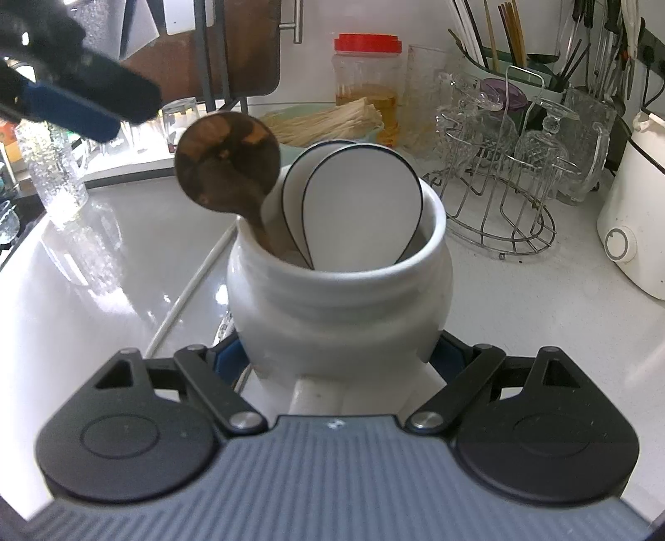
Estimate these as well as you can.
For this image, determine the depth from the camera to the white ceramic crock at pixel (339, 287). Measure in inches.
2.8 in, roughly.
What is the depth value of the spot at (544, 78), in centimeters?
Depth: 33.0 cm.
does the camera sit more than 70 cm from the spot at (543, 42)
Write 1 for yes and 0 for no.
0
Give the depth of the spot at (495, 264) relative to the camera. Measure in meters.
0.253 m or so.
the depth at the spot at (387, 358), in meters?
That's 0.083 m.
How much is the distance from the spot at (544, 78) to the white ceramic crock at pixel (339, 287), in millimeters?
Roughly 500 mm.
